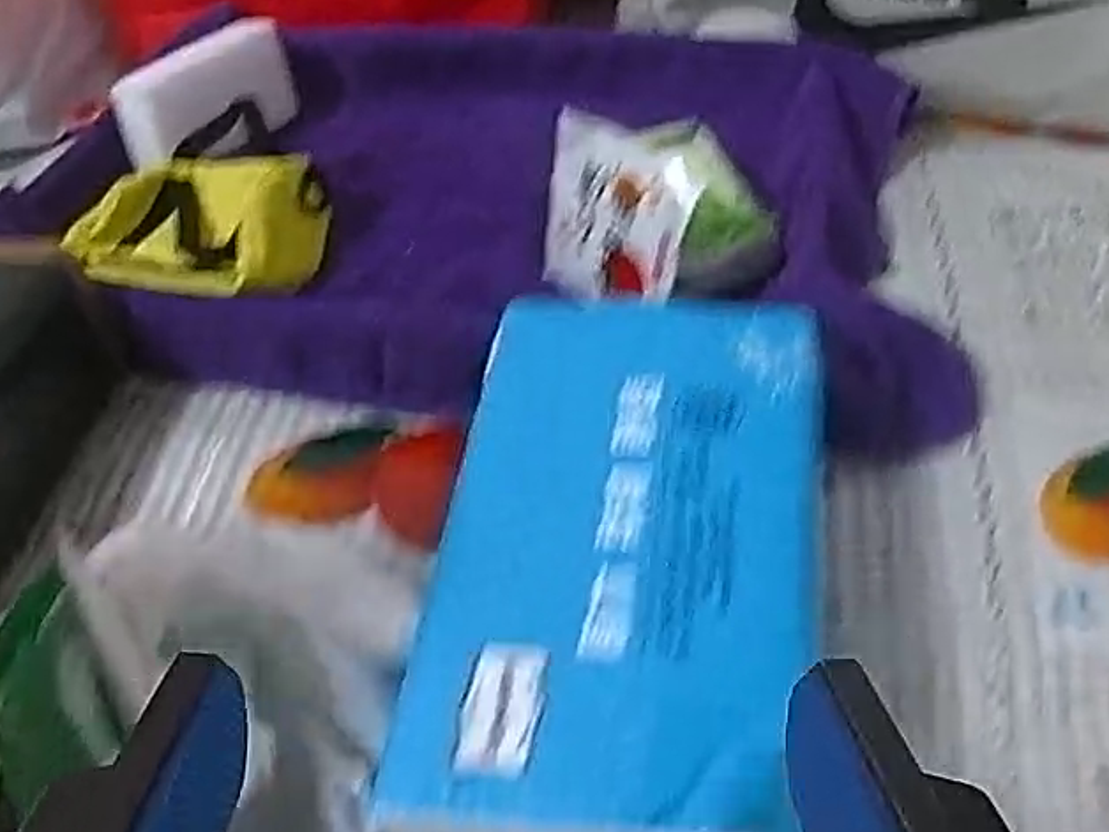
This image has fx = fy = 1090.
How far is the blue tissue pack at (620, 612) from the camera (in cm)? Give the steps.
Real span ≈ 8.7 cm
Edge pixels: (420, 604), (823, 621)
Span in pixels = √((823 − 420)² + (621 − 604)²) = 403 px
Depth = focal length × real span / span in pixels = 1090 × 8.7 / 403 = 23.5 cm
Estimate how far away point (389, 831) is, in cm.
20.6
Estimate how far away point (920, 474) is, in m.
0.31
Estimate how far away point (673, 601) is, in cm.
22.3
